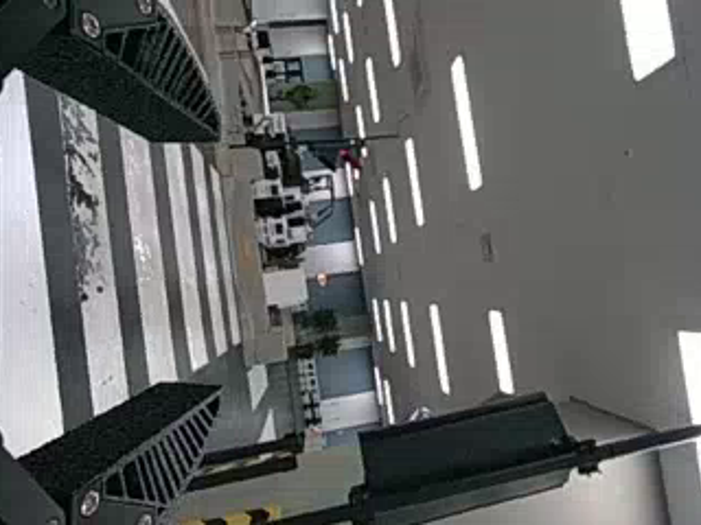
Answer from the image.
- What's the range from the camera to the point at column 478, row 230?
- It's about 451.8 cm away.
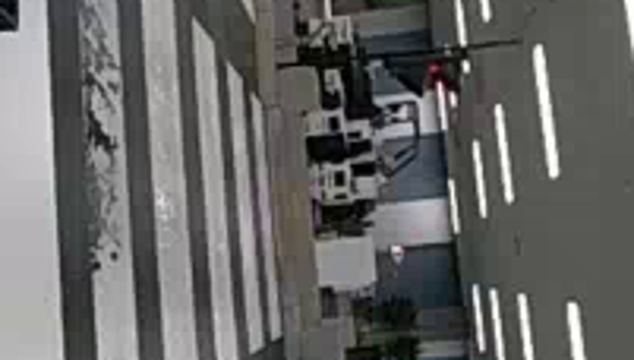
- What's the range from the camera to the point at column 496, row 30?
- It's about 863.9 cm away.
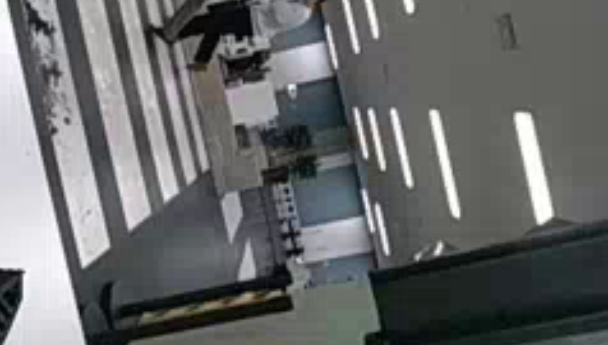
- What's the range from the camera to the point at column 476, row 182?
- It's about 575.1 cm away.
